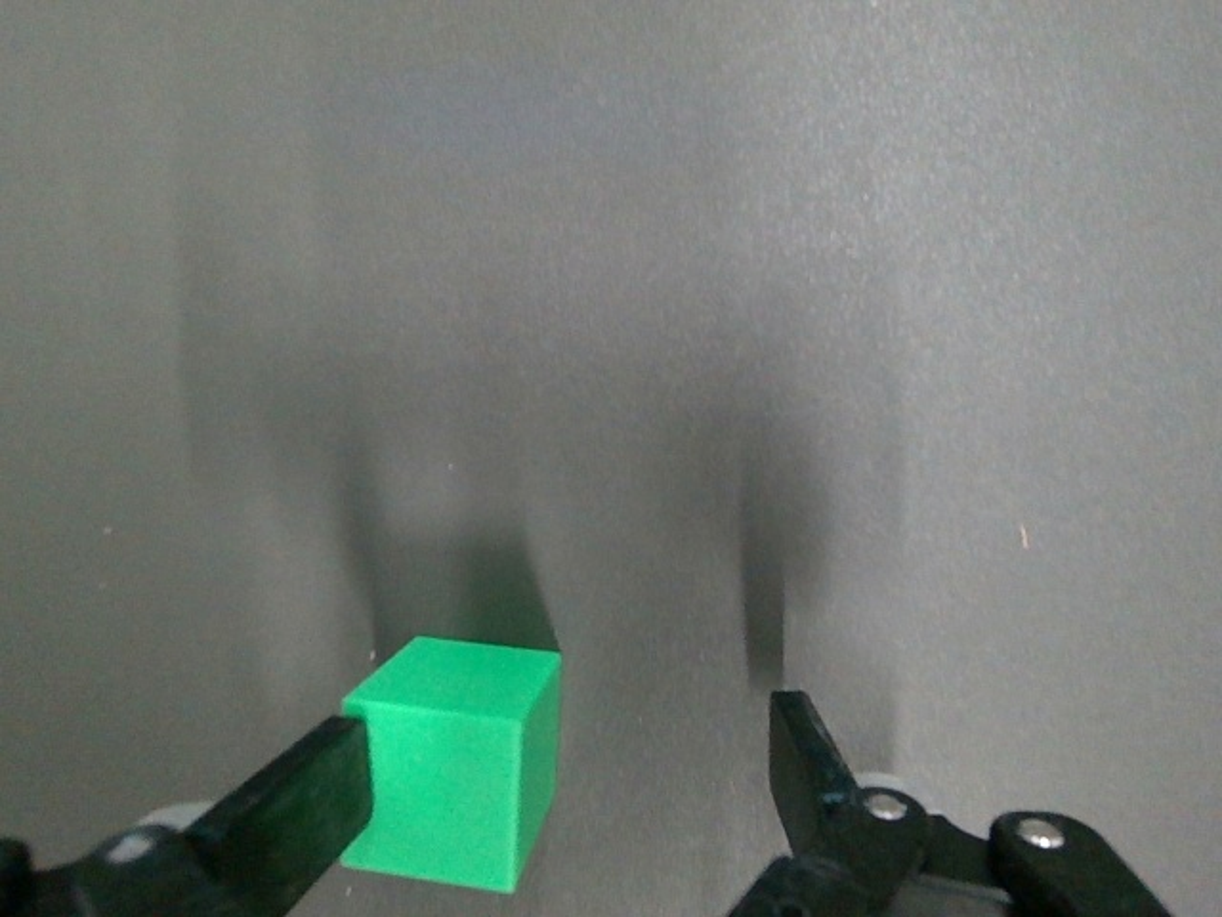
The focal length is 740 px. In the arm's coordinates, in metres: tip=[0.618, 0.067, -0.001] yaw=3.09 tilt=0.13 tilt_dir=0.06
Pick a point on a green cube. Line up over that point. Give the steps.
Green cube: at (459, 761)
Going straight down, the gripper lands at: (570, 746)
Gap right in the picture ≈ -0.016 m
Gap up in the picture ≈ 0.010 m, after correcting for the viewing angle (in raw pixels, the point is below the landing spot)
Picture right, in the arm's axes = (cos(yaw), sin(yaw)) = (cos(3.09), sin(3.09)) = (-0.999, 0.052)
Picture up, in the arm's axes = (-sin(yaw), cos(yaw)) = (-0.052, -0.999)
Move = gap right × picture right + gap up × picture up = -0.016 × (-0.999, 0.052) + 0.010 × (-0.052, -0.999) = (0.015, -0.011) m
New position = tip + move = (0.618, 0.067) + (0.015, -0.011) = (0.633, 0.056) m
Distance to move = √(0.015² + (-0.011)²) = 0.019 m
Lined up before the move (within 0.02 m)? 0.019 < 0.02, so yes
